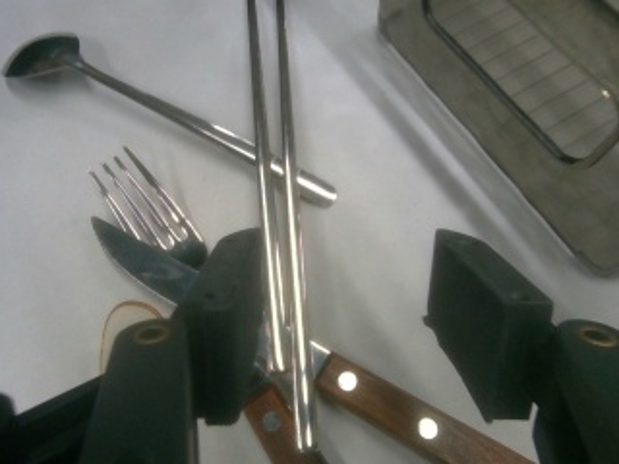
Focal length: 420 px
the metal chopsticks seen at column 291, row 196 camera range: 0.168 m
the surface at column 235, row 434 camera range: 0.140 m
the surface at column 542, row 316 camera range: 0.068 m
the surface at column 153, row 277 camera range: 0.157 m
